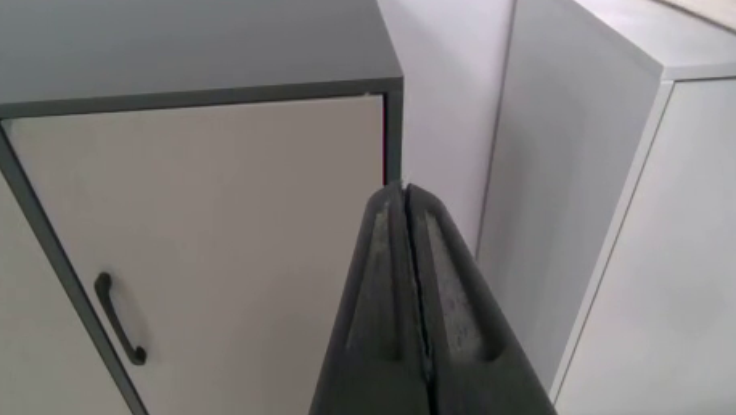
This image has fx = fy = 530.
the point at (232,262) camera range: 37.5 cm
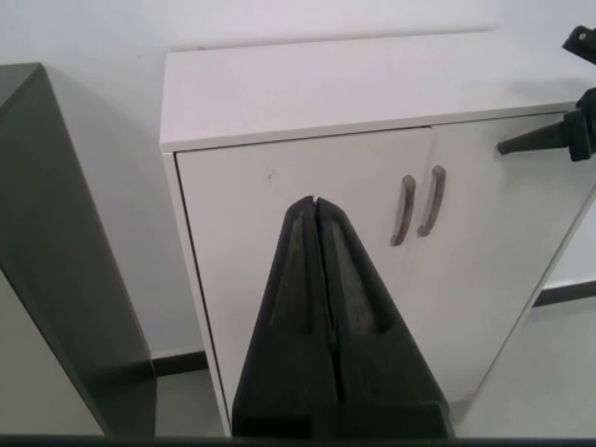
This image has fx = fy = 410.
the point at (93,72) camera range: 54.3 cm
